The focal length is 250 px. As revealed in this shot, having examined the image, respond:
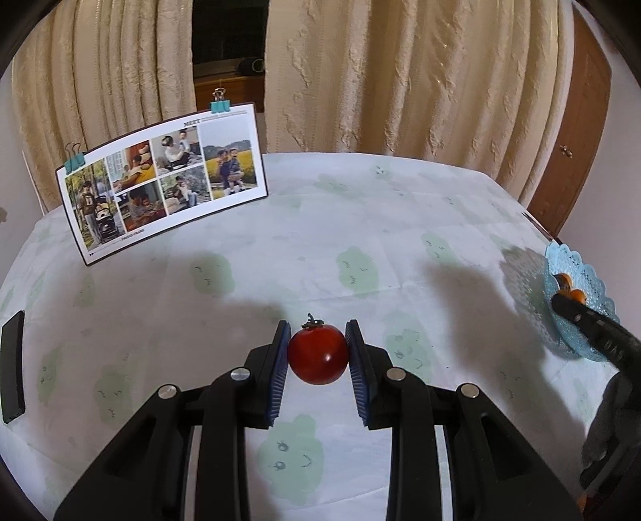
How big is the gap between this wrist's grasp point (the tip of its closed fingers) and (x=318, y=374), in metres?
0.033

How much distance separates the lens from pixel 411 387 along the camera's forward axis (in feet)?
0.224

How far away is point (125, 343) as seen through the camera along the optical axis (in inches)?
6.74

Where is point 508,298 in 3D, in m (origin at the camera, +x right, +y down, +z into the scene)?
(0.240, 0.042, 0.241)

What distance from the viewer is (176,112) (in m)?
0.422

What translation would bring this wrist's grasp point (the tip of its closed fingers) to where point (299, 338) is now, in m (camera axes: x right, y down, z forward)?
(-0.008, -0.001, -0.023)

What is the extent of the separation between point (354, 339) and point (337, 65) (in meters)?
0.601

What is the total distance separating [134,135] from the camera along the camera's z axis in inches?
8.20

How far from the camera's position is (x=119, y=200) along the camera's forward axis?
0.231 m

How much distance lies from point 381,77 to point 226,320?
673mm

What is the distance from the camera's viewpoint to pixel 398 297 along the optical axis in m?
0.237

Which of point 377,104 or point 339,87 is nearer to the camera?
point 339,87

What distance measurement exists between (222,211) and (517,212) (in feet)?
1.954

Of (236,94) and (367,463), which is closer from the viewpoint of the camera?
(367,463)

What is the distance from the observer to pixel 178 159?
0.258 metres

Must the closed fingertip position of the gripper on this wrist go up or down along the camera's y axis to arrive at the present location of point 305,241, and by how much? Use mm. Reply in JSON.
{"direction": "up", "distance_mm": 62}

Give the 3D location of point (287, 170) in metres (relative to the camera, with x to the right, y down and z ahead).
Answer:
(-0.052, -0.160, 0.396)

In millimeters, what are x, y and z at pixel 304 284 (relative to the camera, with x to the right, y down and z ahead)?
(-13, 19, 241)

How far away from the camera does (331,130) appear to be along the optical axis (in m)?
0.562

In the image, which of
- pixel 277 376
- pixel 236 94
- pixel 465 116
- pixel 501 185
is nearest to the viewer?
pixel 277 376

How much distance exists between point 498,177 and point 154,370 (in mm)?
1202

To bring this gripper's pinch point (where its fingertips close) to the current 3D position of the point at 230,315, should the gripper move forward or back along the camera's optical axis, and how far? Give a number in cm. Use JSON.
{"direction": "forward", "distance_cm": 7.9}

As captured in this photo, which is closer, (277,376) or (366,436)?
(277,376)

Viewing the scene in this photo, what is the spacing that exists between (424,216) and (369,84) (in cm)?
48.0

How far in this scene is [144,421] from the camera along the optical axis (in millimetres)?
49

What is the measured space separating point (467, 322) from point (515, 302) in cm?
9.8

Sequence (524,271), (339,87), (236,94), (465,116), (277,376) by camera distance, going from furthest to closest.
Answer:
(465,116), (236,94), (339,87), (524,271), (277,376)
